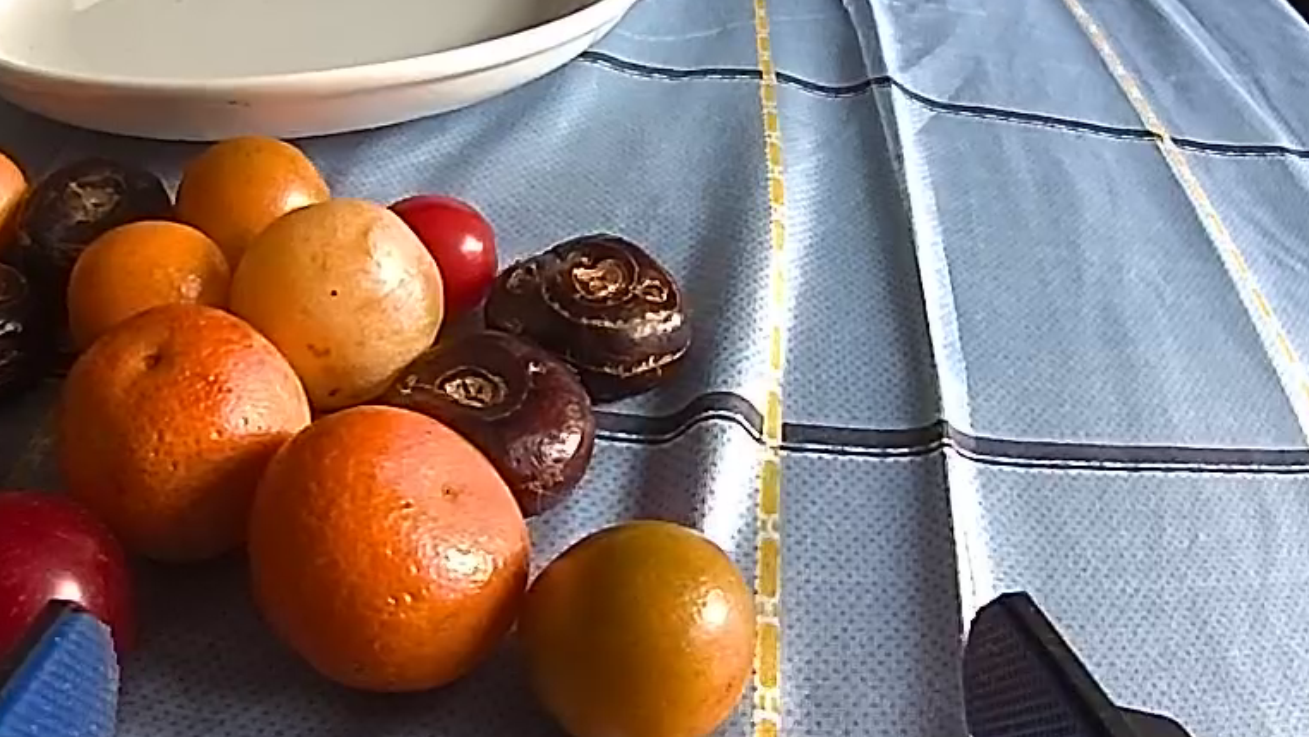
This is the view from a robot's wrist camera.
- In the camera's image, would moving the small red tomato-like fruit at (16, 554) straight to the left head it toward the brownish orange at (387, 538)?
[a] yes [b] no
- b
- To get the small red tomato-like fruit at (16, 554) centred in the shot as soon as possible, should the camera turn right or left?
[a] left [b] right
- a
